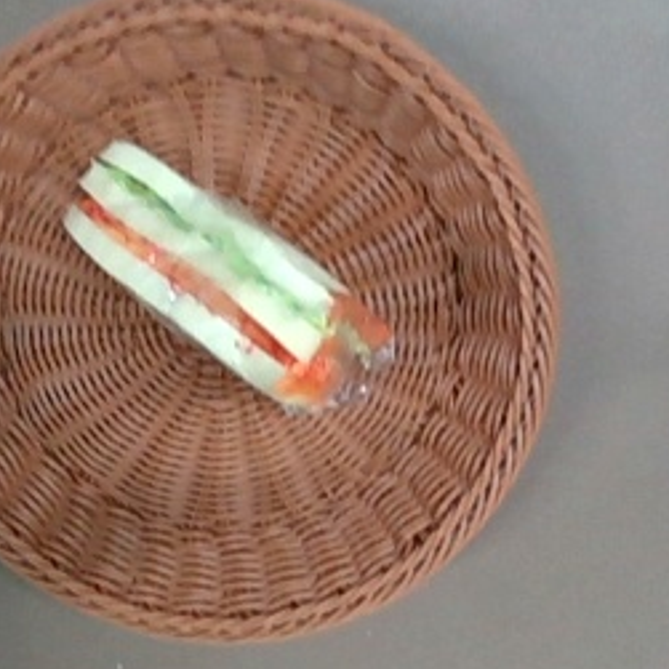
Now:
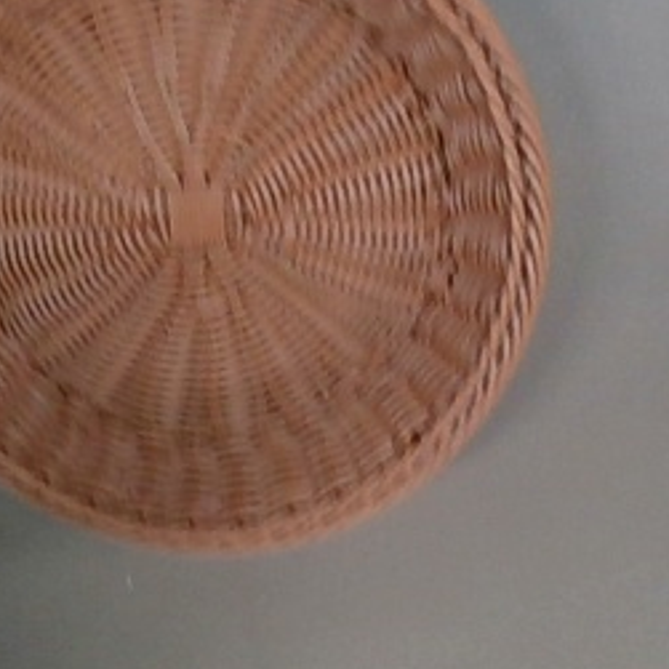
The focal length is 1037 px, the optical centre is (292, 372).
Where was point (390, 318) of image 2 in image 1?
[395, 425]
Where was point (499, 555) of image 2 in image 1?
[483, 656]
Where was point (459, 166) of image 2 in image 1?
[472, 287]
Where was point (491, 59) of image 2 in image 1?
[511, 192]
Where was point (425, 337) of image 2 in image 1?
[428, 444]
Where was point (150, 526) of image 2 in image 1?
[155, 614]
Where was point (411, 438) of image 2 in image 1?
[413, 541]
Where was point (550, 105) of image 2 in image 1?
[555, 235]
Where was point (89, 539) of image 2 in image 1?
[83, 623]
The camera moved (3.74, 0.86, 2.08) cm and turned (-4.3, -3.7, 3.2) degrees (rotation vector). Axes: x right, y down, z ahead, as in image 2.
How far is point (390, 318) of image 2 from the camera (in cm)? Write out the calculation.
In image 1: (395, 425)
Lens distortion: small
With the camera's turn undone = (395, 425) rotated by (4.3, 3.7, -3.2) degrees = (464, 339)
Shift in x = 464 - 390 = 74 px
Pixels from centre = 464 - 292 = 172 px
Depth = (focal length * move right - pixels from centre * move ahead) / shift = (1037 * 3.74 - 172 * 2.08) / 74 = (3878.38 - 357.76) / 74 = 3520.62 / 74 = 47.6 cm
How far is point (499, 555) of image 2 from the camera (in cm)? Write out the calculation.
In image 1: (483, 656)
Lens distortion: small
With the camera's turn undone = (483, 656) rotated by (4.3, 3.7, -3.2) degrees = (563, 564)
Shift in x = 563 - 499 = 64 px
Pixels from centre = 563 - 292 = 271 px
Depth = (focal length * move right - pixels from centre * move ahead) / shift = (1037 * 3.74 - 271 * 2.08) / 64 = (3878.38 - 563.68) / 64 = 3314.7 / 64 = 51.8 cm
